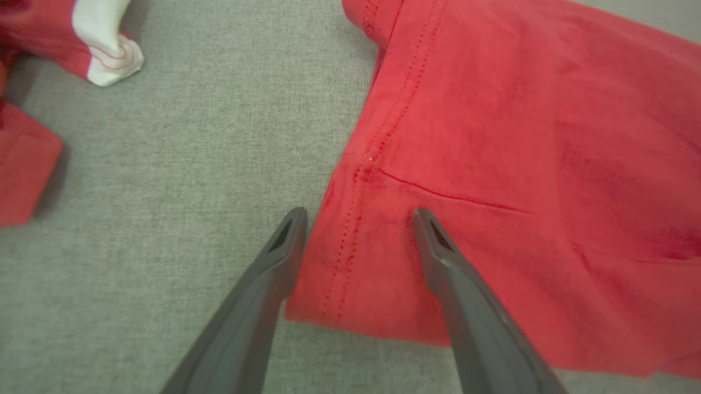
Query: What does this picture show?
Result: Two dark gripper fingers reach toward the corner of a red piece of fabric lying on a grey surface.
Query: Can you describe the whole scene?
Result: A red piece of fabric with stitched seams lies across the right side of a grey, woven-looking surface. Two dark gripper fingers come in from the bottom, near one corner of the fabric. More red fabric, with a white part, is partly visible at the upper left.
Query: Quick one: the spot at pixel (154, 28) or the spot at pixel (113, 353), which is farther out from the camera?
Result: the spot at pixel (154, 28)
Query: So how far away from us is the spot at pixel (385, 364) in this picture?
Result: approximately 3.7 inches
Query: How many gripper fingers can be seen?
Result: Two gripper fingers
